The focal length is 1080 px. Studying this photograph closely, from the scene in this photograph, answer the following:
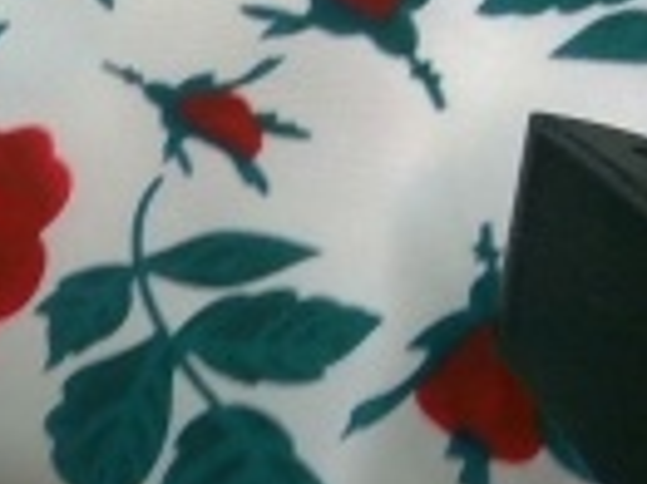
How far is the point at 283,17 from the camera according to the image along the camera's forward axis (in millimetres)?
132

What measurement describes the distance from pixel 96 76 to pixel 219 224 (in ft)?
0.077

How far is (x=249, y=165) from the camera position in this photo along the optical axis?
0.123 metres

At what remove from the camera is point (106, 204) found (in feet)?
0.388

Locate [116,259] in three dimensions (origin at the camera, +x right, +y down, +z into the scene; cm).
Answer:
(-2.3, 0.2, 11.6)

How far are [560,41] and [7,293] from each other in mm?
72

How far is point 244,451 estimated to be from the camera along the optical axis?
0.111 meters

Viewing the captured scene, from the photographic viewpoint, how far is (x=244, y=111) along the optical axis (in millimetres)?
126

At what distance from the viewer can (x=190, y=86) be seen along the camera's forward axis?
4.96 inches

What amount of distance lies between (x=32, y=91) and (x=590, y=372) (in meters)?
0.067

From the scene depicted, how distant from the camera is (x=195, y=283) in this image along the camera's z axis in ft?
0.384

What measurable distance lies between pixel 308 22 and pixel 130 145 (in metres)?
0.027

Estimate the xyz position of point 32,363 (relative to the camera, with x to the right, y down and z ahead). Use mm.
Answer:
(-30, 13, 110)

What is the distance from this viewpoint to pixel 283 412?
4.47 inches

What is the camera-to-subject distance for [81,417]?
10.9 centimetres

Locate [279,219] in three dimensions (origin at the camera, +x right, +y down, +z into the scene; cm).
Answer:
(-0.5, -0.3, 12.2)
